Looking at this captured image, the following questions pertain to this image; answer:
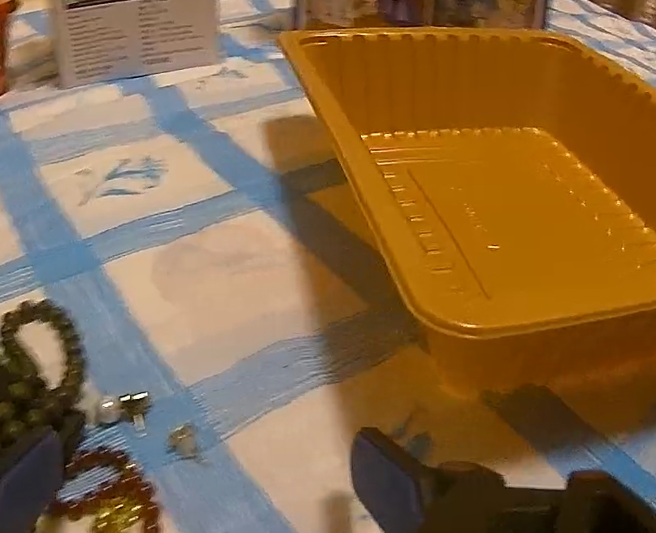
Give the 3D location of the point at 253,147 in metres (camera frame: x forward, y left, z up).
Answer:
(0.360, 0.044, 0.072)

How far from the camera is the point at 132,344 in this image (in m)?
0.223

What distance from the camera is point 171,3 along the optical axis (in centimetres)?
43.3

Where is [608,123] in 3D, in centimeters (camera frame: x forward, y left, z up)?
(33.9, -17.6, 8.7)

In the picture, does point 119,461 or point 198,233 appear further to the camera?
point 198,233

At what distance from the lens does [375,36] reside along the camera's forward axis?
347mm

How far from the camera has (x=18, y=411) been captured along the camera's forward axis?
6.52 inches

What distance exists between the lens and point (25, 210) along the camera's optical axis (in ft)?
0.952

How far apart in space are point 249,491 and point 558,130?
0.319m

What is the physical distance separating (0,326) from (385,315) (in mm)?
160

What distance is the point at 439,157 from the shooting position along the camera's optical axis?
1.177ft

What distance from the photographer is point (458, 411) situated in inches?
8.25

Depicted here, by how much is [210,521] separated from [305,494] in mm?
30

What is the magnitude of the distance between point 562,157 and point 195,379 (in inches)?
10.99

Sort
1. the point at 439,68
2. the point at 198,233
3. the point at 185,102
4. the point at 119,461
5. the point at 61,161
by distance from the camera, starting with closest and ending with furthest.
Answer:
the point at 119,461, the point at 198,233, the point at 61,161, the point at 439,68, the point at 185,102

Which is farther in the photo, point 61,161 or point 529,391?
point 61,161

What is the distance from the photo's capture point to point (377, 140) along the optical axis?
0.372 m

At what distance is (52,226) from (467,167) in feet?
0.767

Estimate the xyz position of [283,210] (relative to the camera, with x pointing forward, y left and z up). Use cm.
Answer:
(30.7, 2.2, 2.8)

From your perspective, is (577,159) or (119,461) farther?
(577,159)

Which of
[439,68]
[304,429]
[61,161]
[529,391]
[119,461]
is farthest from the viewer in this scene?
[439,68]

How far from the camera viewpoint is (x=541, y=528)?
0.280ft

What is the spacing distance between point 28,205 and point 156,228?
77mm
